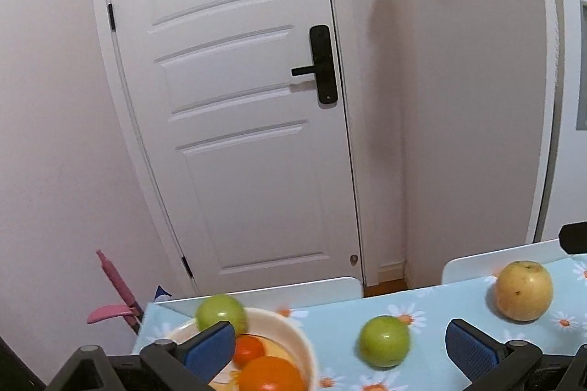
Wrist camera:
In a mirror-image copy of this photo, is the green apple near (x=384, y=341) to the left or right of the small orange near (x=272, y=387)? Answer: left
If this photo were rotated 90 degrees counterclockwise, would the small orange near (x=272, y=387) be above or below the green apple? Answer: below
